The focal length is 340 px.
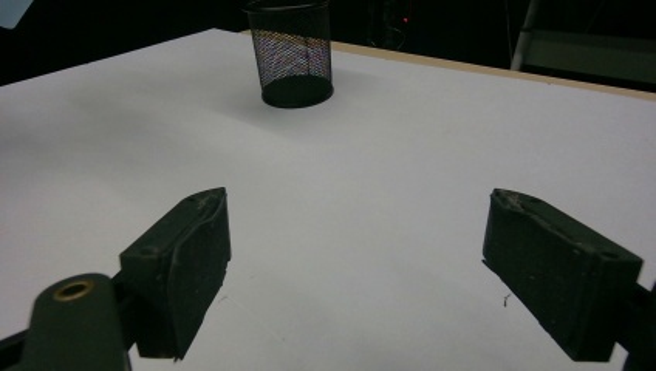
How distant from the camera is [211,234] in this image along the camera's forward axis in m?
0.08

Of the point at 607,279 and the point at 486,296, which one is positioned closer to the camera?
the point at 607,279

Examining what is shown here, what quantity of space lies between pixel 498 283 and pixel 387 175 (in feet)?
0.36

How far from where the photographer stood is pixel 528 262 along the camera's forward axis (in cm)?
8.0

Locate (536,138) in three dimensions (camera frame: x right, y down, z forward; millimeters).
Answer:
(178, -40, 285)

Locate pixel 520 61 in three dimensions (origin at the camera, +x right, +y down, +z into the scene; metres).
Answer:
(0.840, -0.539, 1.453)

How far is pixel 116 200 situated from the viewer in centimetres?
25.4

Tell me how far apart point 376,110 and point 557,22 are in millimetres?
1567

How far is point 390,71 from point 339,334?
13.77 inches

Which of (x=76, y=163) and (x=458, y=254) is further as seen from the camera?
(x=76, y=163)

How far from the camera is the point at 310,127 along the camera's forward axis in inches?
12.78

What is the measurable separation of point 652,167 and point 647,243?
8.9 centimetres

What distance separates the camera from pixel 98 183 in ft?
0.90

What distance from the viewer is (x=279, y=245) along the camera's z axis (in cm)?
20.9

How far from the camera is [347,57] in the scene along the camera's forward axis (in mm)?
476

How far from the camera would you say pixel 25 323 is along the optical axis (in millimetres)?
177

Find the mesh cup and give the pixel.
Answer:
[291,53]
